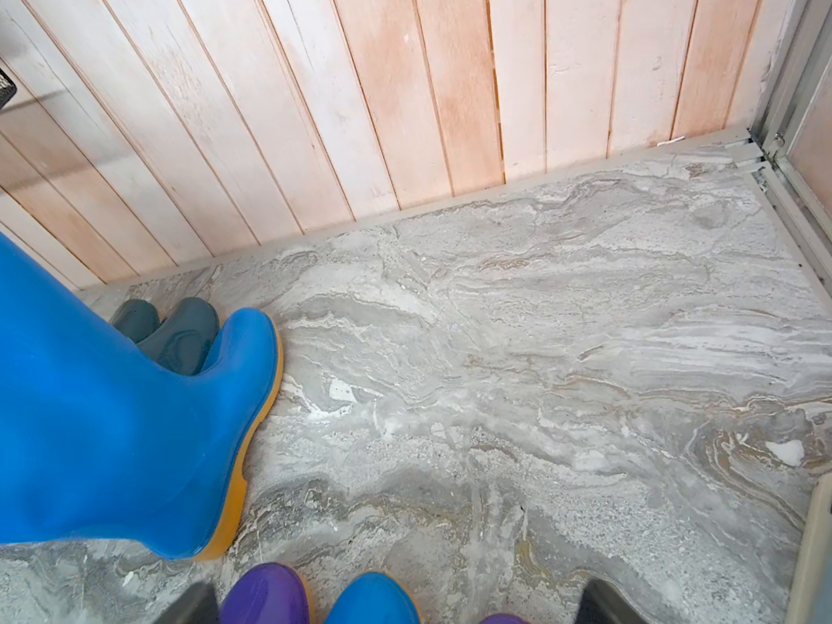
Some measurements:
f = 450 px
### Looking at this photo, which direction (right or left) should the gripper shift to avoid the bright blue boot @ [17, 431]? Return JSON.
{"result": "right"}

### In the direction the gripper is pointing, would moving 0.28 metres take the fingertips beyond the bright blue boot? Return JSON.
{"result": true}

